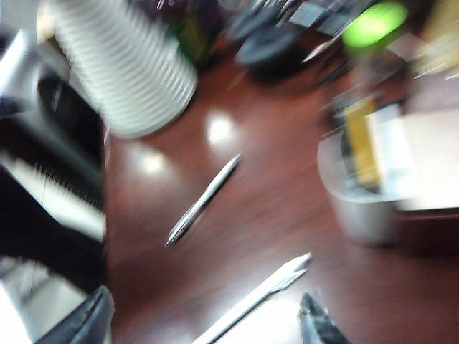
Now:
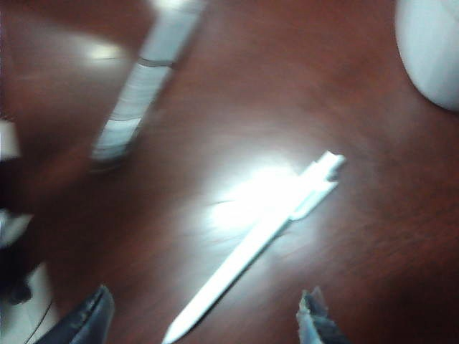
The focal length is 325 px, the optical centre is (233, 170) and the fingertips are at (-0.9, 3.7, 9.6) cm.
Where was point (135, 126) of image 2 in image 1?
[192, 219]
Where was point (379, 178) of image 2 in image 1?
[332, 271]
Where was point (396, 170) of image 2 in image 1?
[341, 268]
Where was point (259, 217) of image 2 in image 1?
[255, 287]
